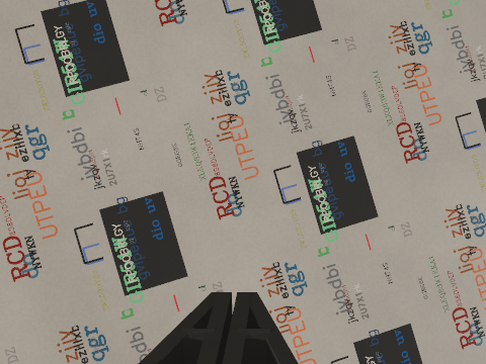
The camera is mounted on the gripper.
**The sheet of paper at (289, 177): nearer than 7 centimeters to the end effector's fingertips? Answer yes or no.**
no

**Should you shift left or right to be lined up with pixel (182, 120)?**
left

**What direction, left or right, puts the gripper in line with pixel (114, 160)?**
left

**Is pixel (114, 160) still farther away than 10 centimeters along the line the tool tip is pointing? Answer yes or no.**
no

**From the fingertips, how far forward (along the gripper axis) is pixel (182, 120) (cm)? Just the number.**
9.1

